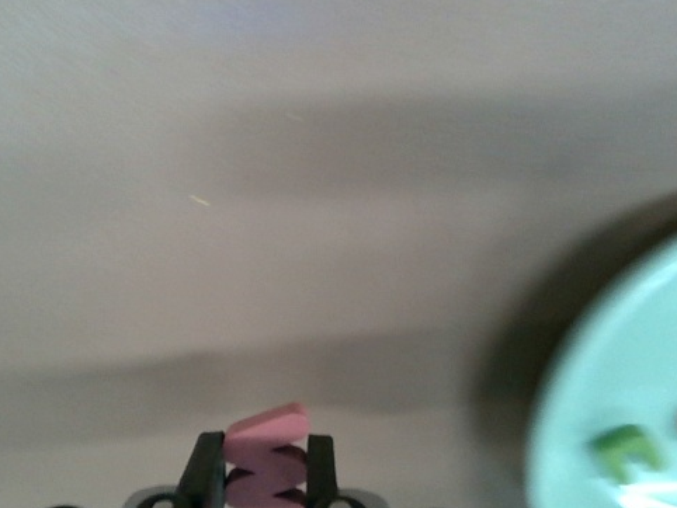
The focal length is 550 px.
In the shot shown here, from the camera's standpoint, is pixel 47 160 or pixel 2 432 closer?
pixel 47 160

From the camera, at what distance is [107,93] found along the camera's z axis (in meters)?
0.176

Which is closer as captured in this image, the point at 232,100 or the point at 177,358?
the point at 232,100

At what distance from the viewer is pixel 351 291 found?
0.207m

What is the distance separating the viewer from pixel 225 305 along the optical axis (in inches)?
8.00

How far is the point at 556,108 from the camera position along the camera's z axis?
19.4cm

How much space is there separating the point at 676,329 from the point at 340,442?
14.1 centimetres

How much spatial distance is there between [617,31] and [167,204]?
163 millimetres

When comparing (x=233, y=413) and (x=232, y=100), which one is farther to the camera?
(x=233, y=413)

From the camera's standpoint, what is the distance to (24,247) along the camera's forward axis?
18.8 cm

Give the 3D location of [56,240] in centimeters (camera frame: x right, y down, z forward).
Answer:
(-10.1, -0.5, 18.9)

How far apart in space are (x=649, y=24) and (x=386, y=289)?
126 mm

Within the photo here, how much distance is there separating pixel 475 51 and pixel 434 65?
0.014 metres

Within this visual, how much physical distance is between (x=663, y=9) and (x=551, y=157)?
5.8cm

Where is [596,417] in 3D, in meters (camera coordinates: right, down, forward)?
(0.106, 0.068, 0.228)

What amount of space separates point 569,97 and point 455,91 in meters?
0.040

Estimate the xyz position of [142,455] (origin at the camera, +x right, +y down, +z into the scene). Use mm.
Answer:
(-82, 84, 220)

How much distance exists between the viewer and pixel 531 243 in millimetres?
208

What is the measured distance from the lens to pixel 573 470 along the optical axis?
0.233 meters

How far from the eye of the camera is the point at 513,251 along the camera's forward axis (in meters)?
0.208

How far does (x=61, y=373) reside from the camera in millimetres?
204
